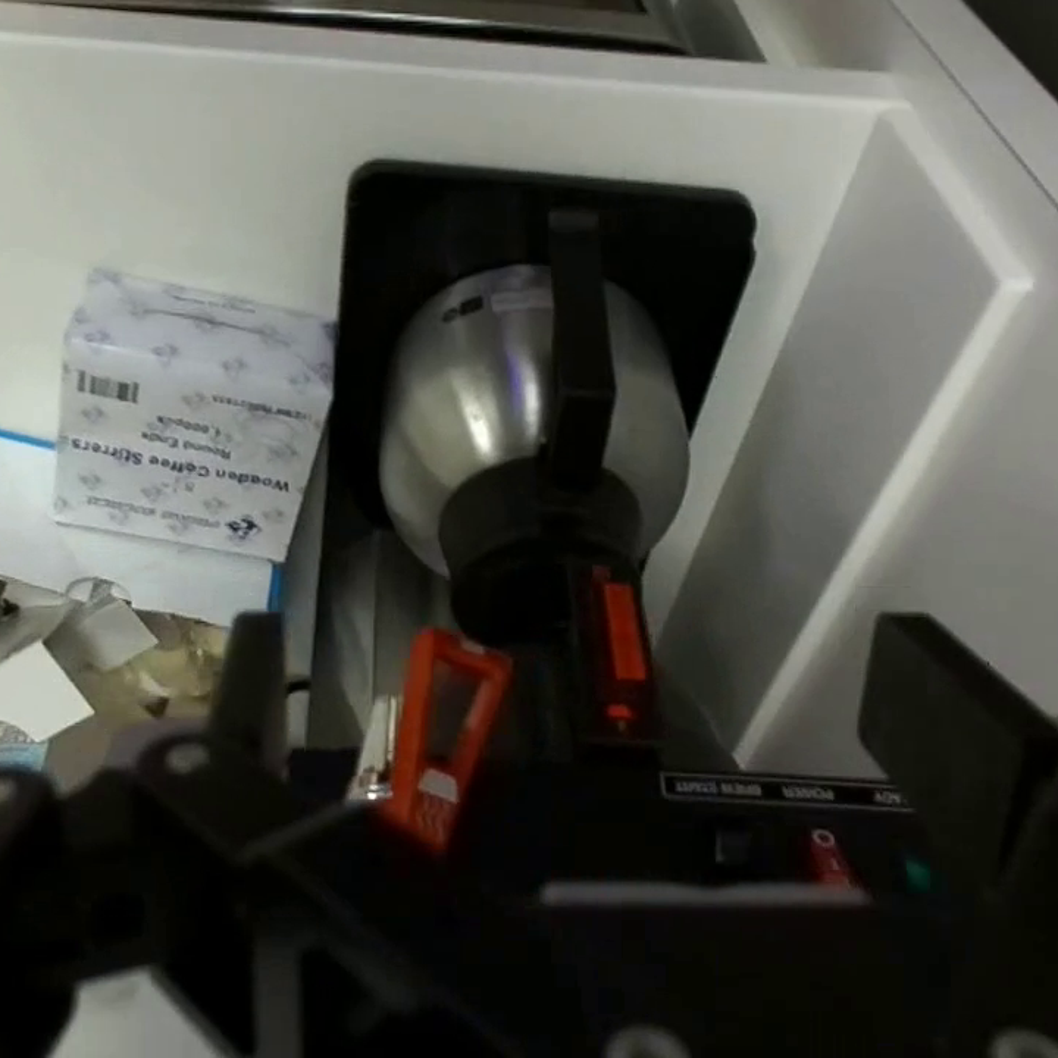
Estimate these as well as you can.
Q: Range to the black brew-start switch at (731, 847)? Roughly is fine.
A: 0.31 m or so.
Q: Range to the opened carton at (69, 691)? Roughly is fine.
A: 0.72 m or so.
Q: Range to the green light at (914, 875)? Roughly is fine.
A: 0.31 m or so.
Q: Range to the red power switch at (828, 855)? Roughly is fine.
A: 0.31 m or so.
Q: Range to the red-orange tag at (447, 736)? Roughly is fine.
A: 0.29 m or so.
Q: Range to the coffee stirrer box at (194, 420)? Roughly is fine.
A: 0.59 m or so.
